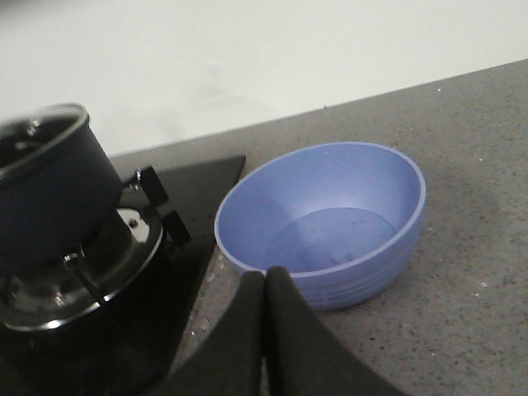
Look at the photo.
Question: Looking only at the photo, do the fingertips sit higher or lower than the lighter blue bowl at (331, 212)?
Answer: lower

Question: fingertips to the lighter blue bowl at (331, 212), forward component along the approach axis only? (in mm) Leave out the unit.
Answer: 217

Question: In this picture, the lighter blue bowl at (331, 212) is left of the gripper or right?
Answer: right

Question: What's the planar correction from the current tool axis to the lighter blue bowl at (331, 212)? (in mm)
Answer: 57 to the right; 69 down

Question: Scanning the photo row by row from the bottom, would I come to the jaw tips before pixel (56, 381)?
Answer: no

